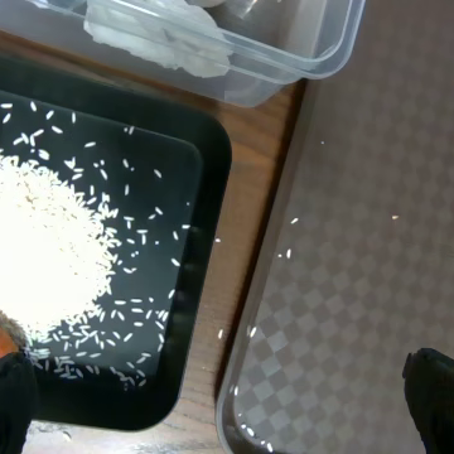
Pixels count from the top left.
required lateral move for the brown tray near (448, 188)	Right
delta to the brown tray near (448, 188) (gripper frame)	18.0 cm right; 4.0 cm down; 22.9 cm forward
